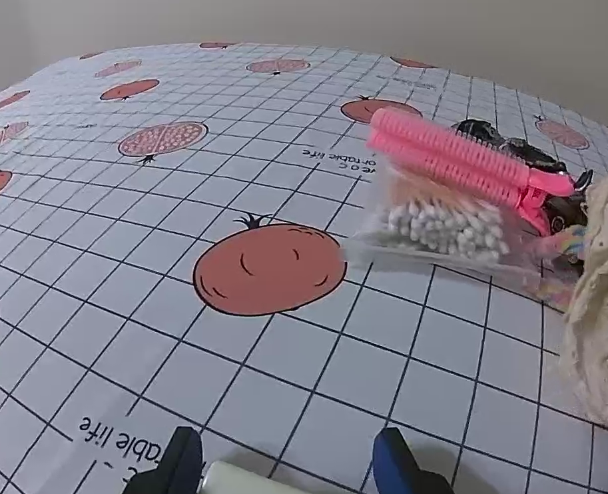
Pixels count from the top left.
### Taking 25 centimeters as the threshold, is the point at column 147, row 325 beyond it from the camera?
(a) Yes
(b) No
(b) No

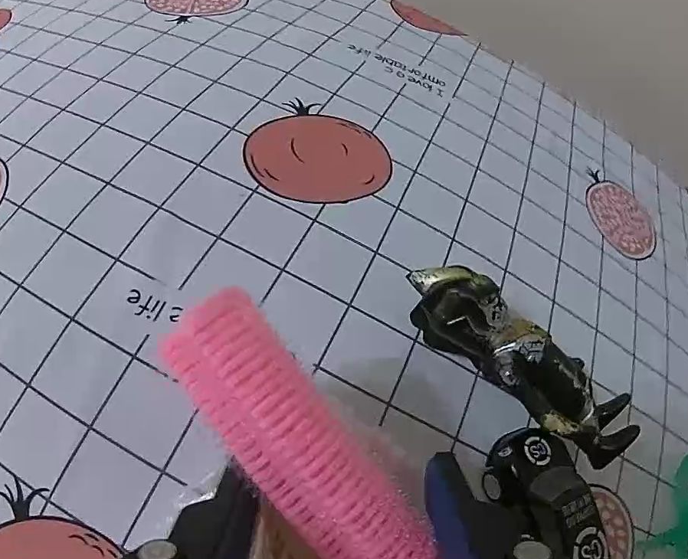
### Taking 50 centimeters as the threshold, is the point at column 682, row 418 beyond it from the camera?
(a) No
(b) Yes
(a) No

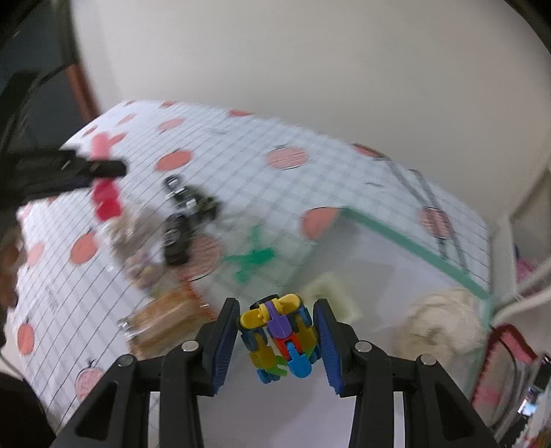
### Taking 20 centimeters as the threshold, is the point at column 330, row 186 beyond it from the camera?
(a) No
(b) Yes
(b) Yes

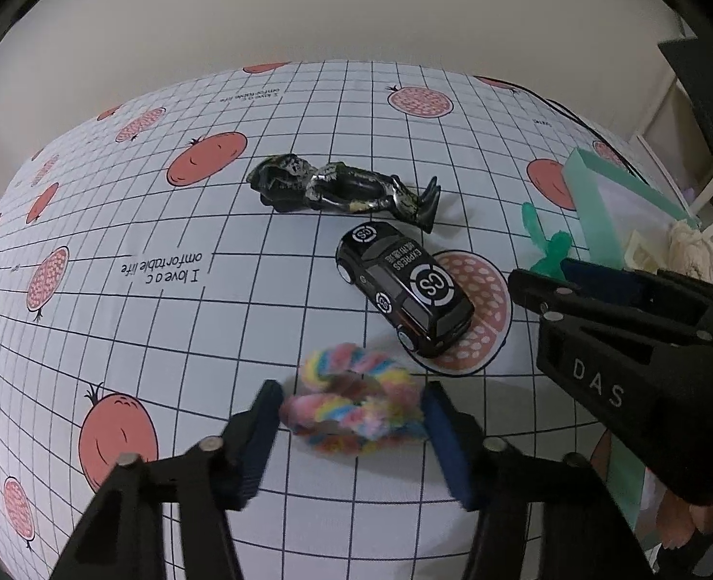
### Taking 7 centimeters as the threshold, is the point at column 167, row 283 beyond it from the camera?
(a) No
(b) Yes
(b) Yes

